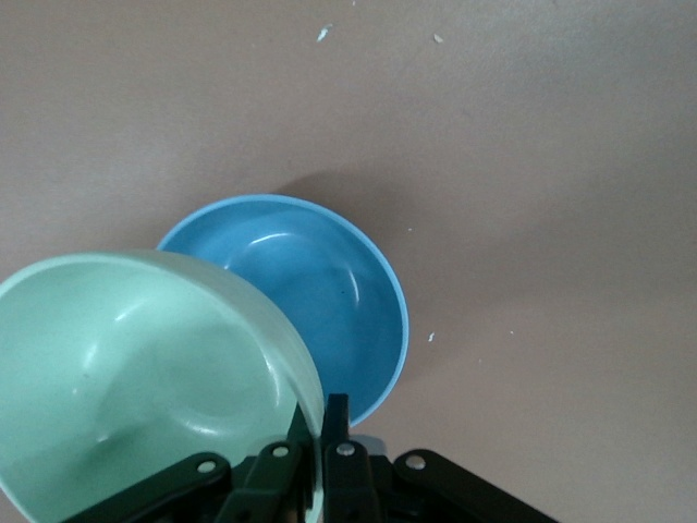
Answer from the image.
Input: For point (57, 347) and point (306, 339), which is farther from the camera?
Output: Point (306, 339).
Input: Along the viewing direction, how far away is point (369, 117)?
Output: 8.8 inches.
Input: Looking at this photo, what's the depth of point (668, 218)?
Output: 9.0 inches.
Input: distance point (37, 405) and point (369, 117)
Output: 7.6 inches.
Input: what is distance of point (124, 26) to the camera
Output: 8.6 inches.
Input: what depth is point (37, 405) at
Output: 6.0 inches.
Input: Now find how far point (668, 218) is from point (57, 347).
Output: 11.8 inches.
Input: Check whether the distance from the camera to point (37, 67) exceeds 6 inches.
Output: Yes.
